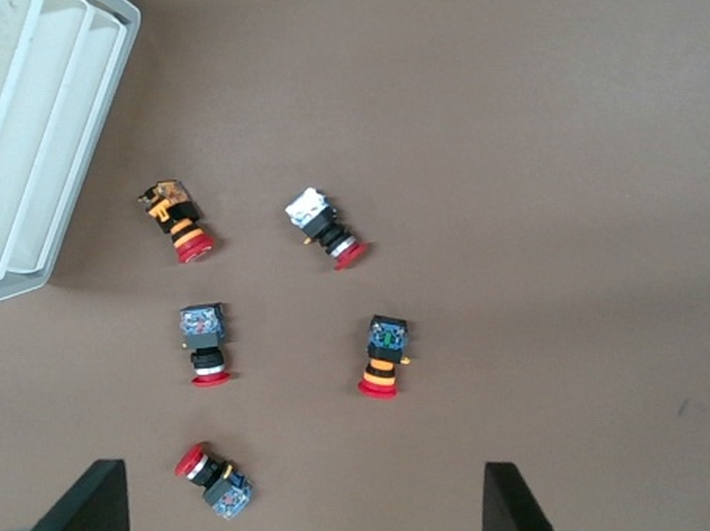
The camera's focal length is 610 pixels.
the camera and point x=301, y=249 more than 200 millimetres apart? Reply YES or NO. YES
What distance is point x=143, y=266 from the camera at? 601 millimetres
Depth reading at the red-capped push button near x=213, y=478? 612 millimetres
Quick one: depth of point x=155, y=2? 564 millimetres
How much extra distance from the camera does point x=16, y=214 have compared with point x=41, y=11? 76 millimetres
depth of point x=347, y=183 583 millimetres
